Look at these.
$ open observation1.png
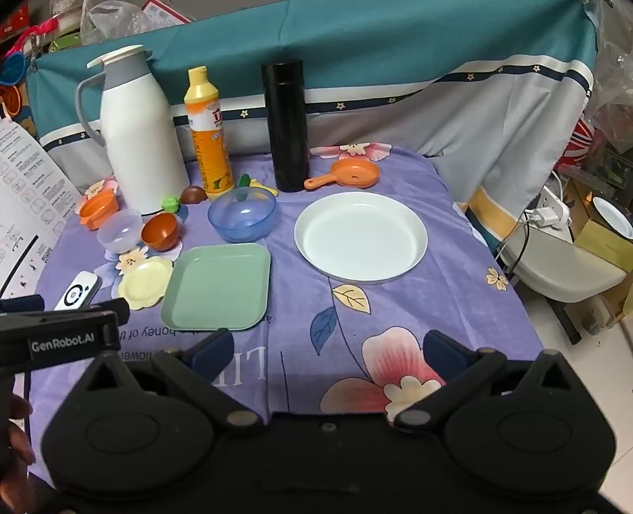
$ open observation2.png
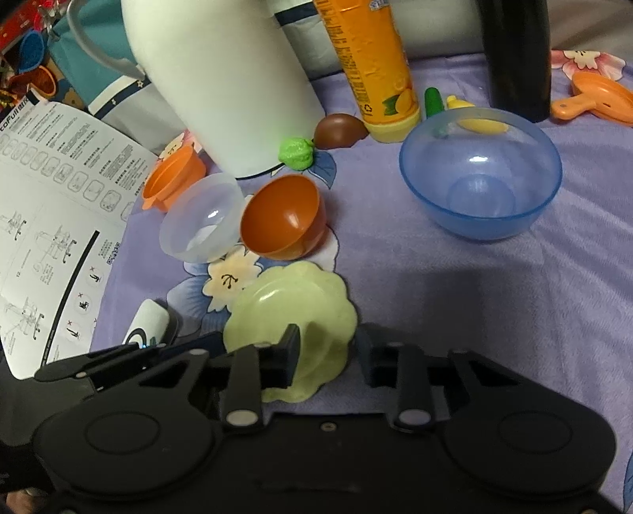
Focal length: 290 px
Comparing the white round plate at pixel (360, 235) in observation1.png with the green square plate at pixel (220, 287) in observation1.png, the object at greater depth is the white round plate.
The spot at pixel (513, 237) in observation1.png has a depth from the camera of 49.2 cm.
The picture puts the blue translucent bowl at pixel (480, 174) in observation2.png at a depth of 19.2 cm.
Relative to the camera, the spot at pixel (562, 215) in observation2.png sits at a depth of 15.0 cm.
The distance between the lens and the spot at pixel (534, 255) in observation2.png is 14.8 cm.
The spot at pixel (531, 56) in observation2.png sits 15.0 cm from the camera.
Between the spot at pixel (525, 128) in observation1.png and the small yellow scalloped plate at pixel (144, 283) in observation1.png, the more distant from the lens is the spot at pixel (525, 128) in observation1.png.
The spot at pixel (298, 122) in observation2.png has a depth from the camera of 27.2 cm.
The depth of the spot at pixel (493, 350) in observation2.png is 13.5 cm.
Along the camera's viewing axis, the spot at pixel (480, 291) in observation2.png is 15.4 cm out.
